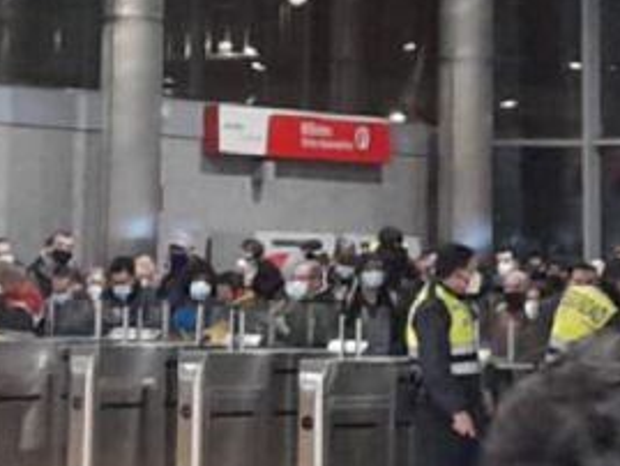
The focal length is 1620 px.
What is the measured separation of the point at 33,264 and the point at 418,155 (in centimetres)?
432

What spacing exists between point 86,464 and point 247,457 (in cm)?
106

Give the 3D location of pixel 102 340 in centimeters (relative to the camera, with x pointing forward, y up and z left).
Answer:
(1101, -70, 132)

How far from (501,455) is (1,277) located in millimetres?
11178

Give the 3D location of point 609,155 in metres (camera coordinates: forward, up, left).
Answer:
(15.14, 0.73, -2.83)

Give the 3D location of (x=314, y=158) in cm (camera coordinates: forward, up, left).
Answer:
(1523, 69, -7)

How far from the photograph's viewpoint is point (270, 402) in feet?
32.5

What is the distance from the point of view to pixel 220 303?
40.7ft

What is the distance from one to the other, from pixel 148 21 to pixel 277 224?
2.40 meters

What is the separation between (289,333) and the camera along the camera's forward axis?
37.0 ft

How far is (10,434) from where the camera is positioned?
10.8m

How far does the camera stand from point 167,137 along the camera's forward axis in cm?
1448

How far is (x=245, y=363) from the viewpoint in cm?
994

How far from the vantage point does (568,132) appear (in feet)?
50.2

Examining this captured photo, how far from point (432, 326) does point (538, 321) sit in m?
3.00

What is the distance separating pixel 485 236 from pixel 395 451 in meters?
6.37

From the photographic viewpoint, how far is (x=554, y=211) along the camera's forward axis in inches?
604
